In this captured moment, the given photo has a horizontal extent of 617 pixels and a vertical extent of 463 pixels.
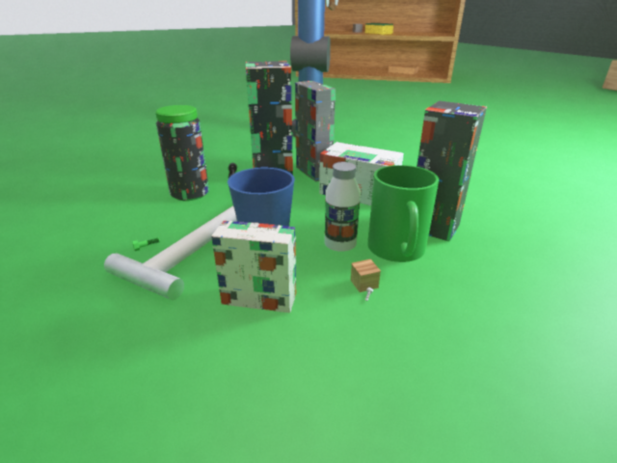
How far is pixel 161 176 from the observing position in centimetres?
79.0

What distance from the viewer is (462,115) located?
1.619 ft

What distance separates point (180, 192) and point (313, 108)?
0.277 metres

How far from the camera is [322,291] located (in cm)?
48.1

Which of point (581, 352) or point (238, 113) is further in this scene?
point (238, 113)

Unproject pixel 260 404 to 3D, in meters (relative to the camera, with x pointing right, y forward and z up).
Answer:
(-0.042, 0.348, -0.153)

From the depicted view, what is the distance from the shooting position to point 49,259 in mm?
538

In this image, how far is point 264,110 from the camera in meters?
0.690

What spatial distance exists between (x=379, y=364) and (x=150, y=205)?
1.580ft

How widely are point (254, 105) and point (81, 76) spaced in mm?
1506

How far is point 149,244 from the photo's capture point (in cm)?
56.5

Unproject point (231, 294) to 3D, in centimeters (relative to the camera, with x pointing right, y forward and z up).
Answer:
(-8.8, 44.9, -7.2)

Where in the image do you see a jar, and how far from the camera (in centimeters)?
(182, 151), 64.3 centimeters

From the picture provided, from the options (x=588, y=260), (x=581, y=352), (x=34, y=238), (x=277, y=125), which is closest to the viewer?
(x=581, y=352)

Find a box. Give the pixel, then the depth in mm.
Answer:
(449, 159), 526 mm

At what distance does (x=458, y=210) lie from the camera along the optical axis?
56.7 cm

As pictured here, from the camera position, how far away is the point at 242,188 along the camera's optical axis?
1.737 feet

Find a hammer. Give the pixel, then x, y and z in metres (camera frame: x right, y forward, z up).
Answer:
(165,260), at (-0.182, 0.500, -0.037)

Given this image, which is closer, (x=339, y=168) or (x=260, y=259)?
(x=260, y=259)

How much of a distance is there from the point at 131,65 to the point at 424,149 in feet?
6.662
